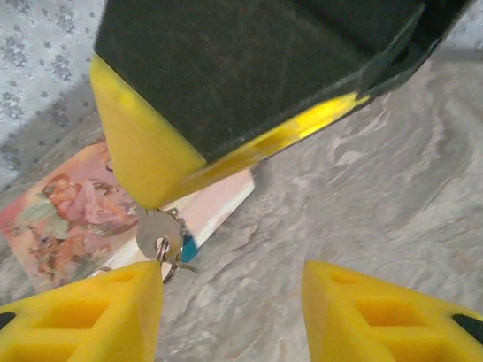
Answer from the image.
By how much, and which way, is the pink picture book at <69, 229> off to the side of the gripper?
That's 0.158 meters left.

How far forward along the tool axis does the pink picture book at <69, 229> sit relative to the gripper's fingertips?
That'd be 0.202 meters.

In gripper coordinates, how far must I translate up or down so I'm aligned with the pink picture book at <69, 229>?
Shift 0.145 meters down.

